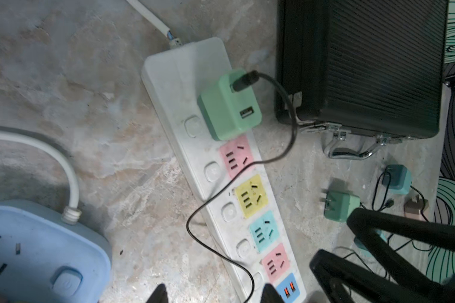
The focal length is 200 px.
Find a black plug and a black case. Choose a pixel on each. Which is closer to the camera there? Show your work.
Black plug: at (251, 77), depth ≈ 13.3 cm
Black case: at (362, 46), depth ≈ 22.3 cm
Compare the depths: 13.3 < 22.3
Answer: black plug
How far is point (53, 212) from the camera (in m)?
0.15
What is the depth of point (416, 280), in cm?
12.8
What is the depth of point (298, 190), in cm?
28.2
